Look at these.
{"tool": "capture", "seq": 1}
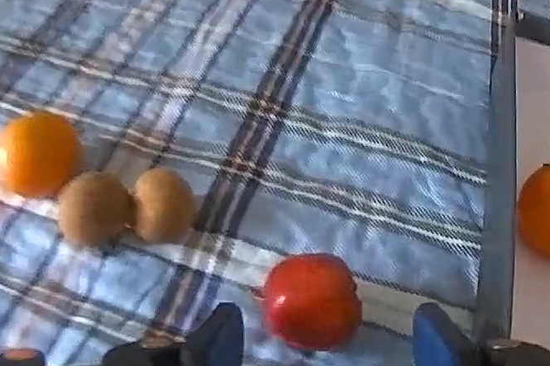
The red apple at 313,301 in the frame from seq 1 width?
1.1 inches
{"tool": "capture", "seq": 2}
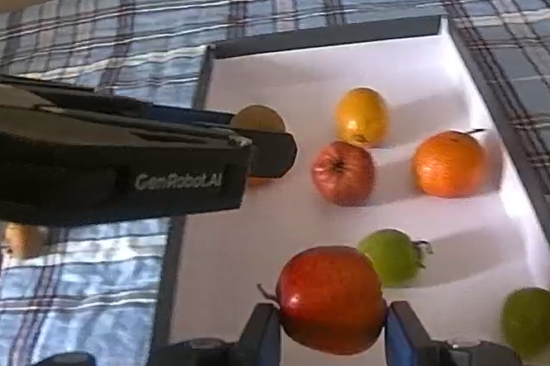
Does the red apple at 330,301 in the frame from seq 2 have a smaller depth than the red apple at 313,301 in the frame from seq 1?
Yes
